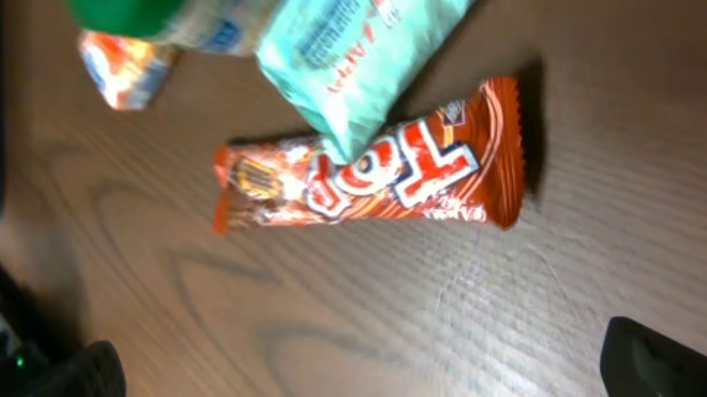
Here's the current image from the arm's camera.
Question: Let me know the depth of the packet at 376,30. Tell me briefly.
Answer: It's roughly 17.6 cm from the lens.

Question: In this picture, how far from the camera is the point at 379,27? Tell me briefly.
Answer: It's about 17.5 cm away.

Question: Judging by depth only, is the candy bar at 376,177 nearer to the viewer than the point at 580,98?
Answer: No.

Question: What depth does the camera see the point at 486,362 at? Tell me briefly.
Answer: Looks like 19.9 cm.

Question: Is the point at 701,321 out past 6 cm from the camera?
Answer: Yes.

